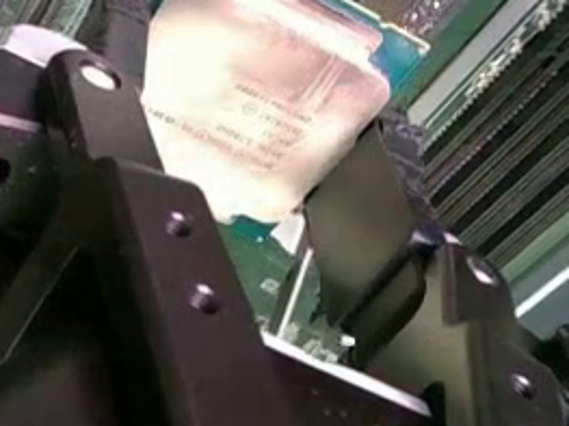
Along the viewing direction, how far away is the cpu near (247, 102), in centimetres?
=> 15 centimetres
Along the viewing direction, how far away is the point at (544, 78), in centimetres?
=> 19 centimetres
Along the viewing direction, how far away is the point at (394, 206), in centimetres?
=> 14 centimetres
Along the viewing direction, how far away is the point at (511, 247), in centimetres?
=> 22 centimetres
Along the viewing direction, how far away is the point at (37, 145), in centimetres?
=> 10 centimetres
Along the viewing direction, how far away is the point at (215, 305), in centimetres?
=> 8 centimetres
